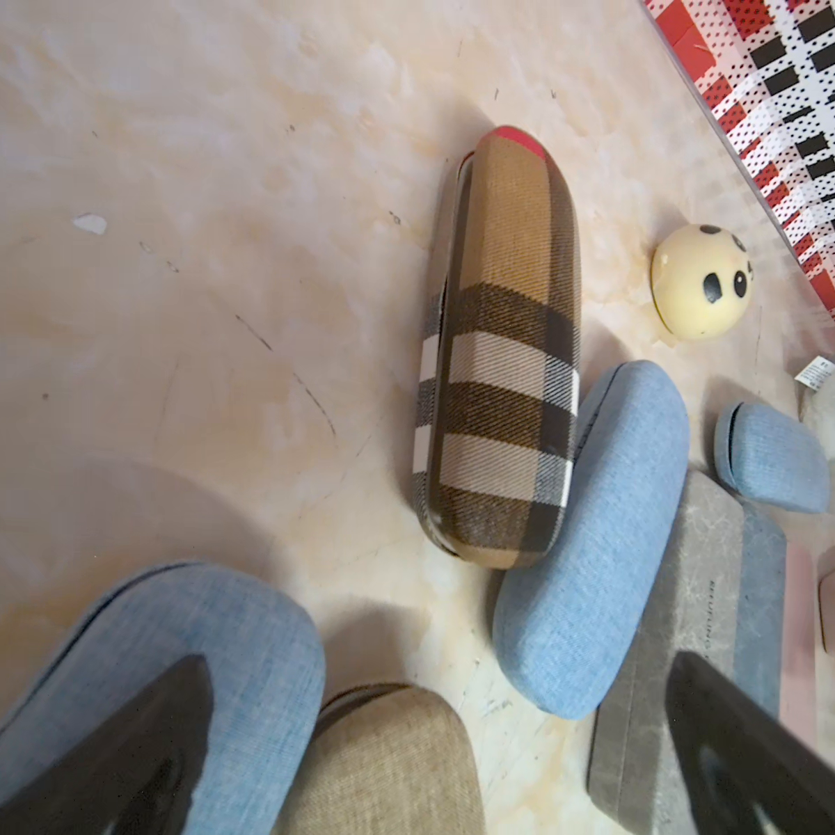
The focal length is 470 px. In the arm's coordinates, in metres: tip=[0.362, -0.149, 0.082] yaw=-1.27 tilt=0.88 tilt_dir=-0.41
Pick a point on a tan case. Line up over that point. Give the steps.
Tan case: pixel (390, 759)
Spot straight below the gripper: (301, 611)
Offset right in the image ≈ 0.012 m
Offset up in the image ≈ -0.032 m
Image right, in the arm's axes = (cos(yaw), sin(yaw)) = (cos(-1.27), sin(-1.27)) = (0.296, -0.955)
Image up, in the arm's axes = (-sin(yaw), cos(yaw)) = (0.955, 0.296)
Move = offset right · image right + offset up · image up = 0.012 · (0.296, -0.955) + (-0.032) · (0.955, 0.296) = (-0.027, -0.021) m
New position = tip + move = (0.362, -0.149) + (-0.027, -0.021) = (0.335, -0.170) m
Length of the move = √((-0.027)² + (-0.021)²) = 0.034 m
Lined up before moving (within 0.02 m)? 0.034 ≥ 0.02, so no
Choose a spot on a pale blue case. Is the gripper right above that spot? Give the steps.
Pale blue case: pixel (252, 671)
Spot straight below the gripper: (301, 611)
Offset right in the image ≈ -0.025 m
Offset up in the image ≈ -0.004 m
Image right, in the arm's axes = (cos(yaw), sin(yaw)) = (cos(-1.27), sin(-1.27)) = (0.296, -0.955)
Image up, in the arm's axes = (-sin(yaw), cos(yaw)) = (0.955, 0.296)
Move = offset right · image right + offset up · image up = -0.025 · (0.296, -0.955) + (-0.004) · (0.955, 0.296) = (-0.011, 0.023) m
New position = tip + move = (0.362, -0.149) + (-0.011, 0.023) = (0.351, -0.126) m
Length of the move = √((-0.011)² + 0.023²) = 0.025 m
Lined up (within 0.02 m)? 0.025 ≥ 0.02, so no
